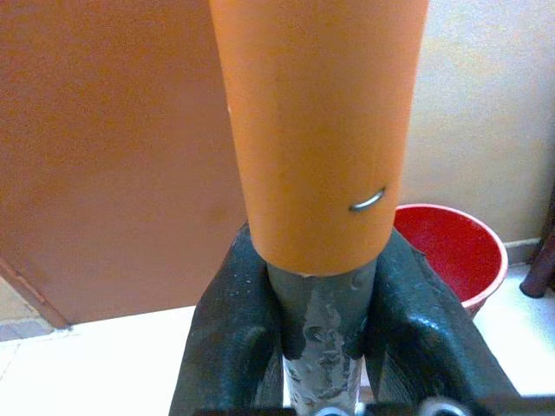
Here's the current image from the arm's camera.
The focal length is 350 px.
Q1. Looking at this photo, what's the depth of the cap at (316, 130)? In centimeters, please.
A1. 5.1 cm.

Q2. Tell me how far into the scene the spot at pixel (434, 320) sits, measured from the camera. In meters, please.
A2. 0.057 m.

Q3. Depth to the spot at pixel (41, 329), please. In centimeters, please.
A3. 93.1 cm.

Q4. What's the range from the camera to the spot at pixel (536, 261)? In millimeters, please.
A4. 819 mm.

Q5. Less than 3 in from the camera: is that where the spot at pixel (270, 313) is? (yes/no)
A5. Yes.

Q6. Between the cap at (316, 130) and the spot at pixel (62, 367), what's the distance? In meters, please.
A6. 1.061 m.

